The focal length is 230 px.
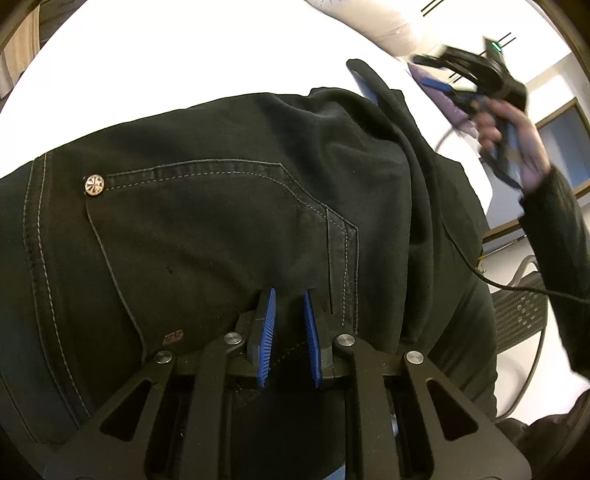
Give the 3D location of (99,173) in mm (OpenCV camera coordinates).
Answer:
(-91, -32, 79)

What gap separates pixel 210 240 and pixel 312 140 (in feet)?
0.317

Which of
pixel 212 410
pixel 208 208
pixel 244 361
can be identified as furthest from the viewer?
pixel 208 208

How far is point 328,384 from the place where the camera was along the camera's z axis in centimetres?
6.2

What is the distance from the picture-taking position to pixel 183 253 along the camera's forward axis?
0.300ft

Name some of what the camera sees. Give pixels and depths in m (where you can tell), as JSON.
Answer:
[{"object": "back pocket", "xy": [207, 236], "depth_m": 0.099}, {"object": "white bed", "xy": [184, 55]}]

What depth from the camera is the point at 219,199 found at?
10.5 centimetres

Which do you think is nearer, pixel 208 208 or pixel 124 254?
pixel 124 254

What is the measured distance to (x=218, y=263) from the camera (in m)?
0.100

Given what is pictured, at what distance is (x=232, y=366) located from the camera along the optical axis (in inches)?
2.53

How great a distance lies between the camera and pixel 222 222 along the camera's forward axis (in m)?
0.104

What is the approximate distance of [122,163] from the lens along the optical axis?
8.8 cm

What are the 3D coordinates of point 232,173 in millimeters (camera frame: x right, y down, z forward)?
(-28, -34, 112)

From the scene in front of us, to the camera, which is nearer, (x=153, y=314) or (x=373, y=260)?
(x=153, y=314)

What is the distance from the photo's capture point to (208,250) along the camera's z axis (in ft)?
0.324

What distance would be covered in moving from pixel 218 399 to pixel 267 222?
0.281ft

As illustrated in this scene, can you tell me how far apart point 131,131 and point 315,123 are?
0.121 metres
